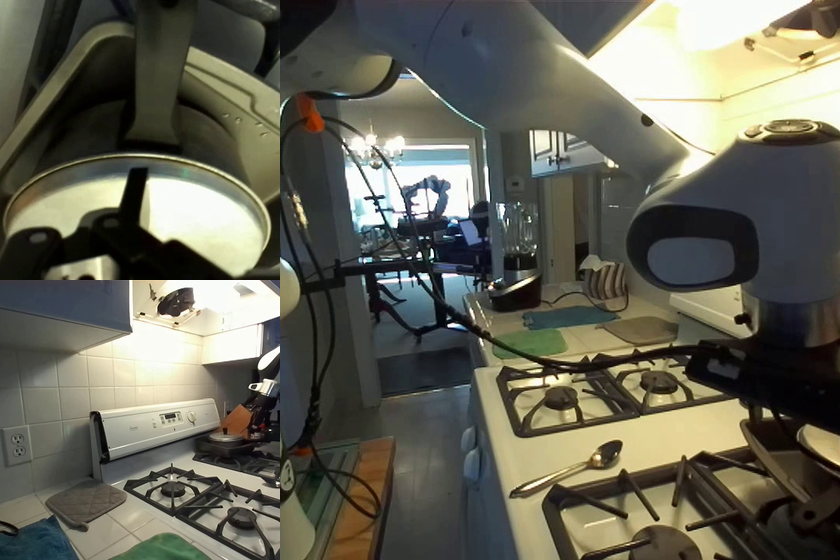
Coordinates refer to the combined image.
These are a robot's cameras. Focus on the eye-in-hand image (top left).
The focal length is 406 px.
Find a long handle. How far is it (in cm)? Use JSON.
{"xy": [163, 55], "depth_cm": 16.4}
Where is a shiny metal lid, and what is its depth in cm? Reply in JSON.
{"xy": [209, 211], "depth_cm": 21.6}
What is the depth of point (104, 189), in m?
0.205
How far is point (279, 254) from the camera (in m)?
0.322
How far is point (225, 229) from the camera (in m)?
0.227
